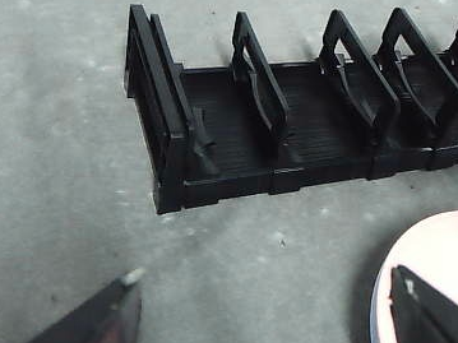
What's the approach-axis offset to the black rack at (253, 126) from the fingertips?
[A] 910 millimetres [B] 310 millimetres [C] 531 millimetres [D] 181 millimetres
B
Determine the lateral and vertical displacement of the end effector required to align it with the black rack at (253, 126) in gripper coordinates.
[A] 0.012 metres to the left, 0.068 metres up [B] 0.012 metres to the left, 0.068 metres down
B
